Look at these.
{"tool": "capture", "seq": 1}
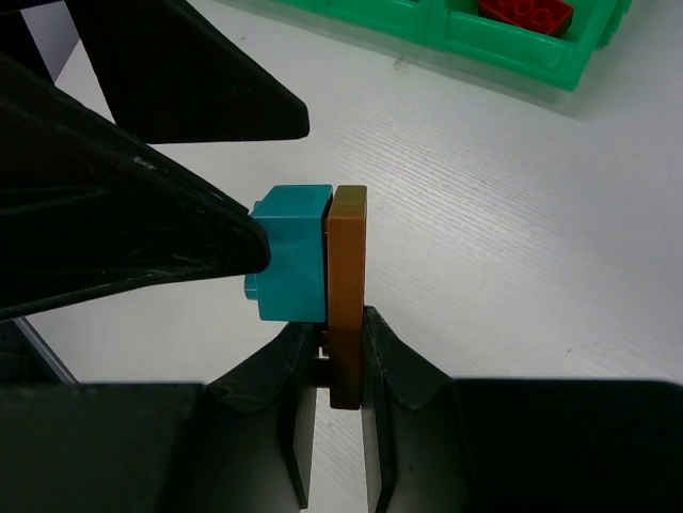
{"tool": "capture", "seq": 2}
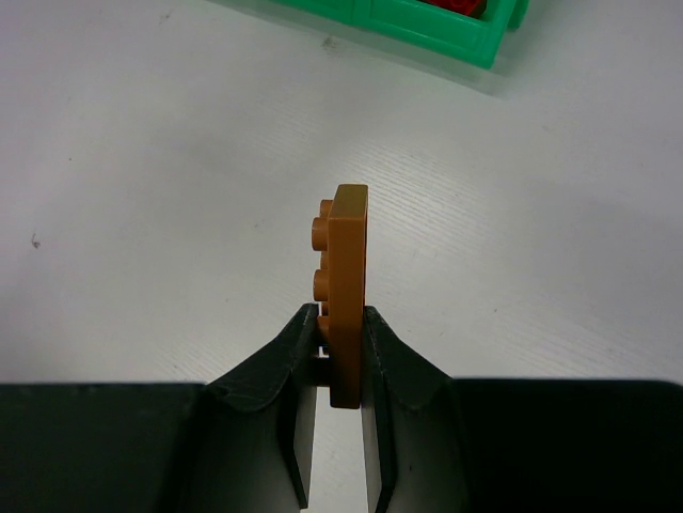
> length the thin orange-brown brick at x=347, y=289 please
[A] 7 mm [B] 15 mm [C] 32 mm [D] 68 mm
D
